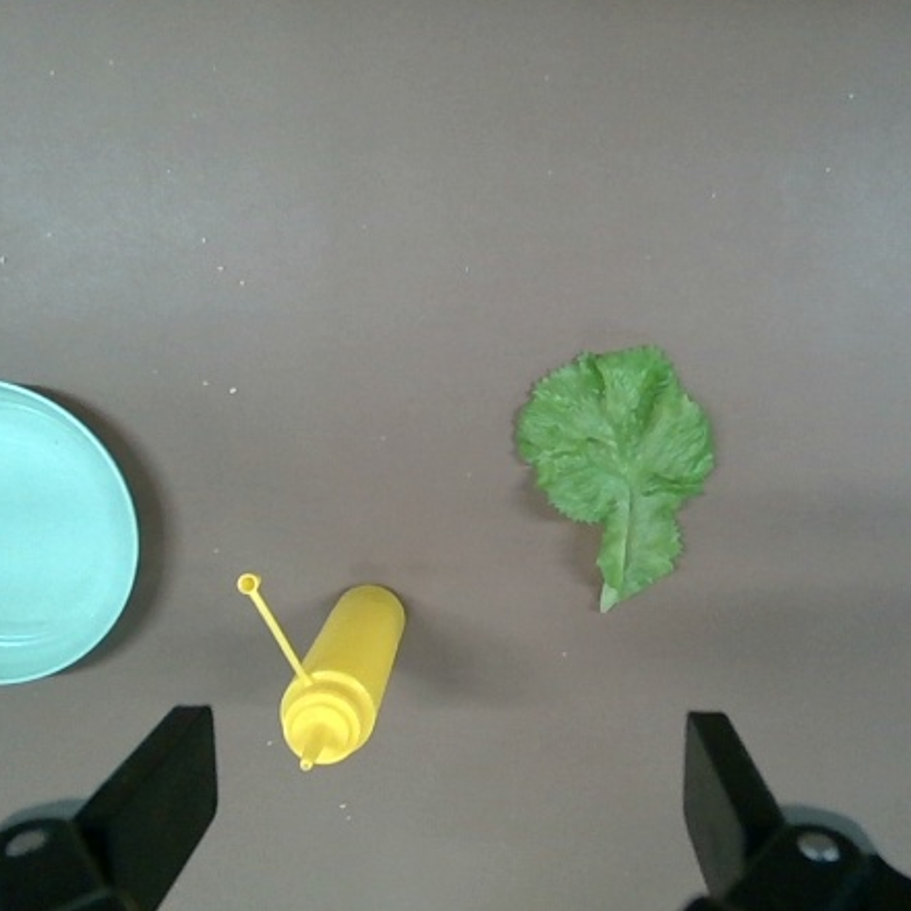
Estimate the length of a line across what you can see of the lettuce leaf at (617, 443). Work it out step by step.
True size: about 14.4 cm
Endpoints: (574, 360), (676, 557)
Size in pixels = sqrt((676 - 574)^2 + (557 - 360)^2) = 222 px
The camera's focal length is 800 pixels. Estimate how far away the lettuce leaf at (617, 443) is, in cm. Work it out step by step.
Distance from the camera = focal length * true size / size in pixels = 800 * 14.4 / 222 = 51.9 cm
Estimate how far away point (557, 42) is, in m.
0.485
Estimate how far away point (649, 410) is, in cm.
50.8
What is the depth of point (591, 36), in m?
0.485
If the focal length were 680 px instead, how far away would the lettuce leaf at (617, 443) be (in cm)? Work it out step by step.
Distance from the camera = focal length * true size / size in pixels = 680 * 14.4 / 222 = 44.1 cm
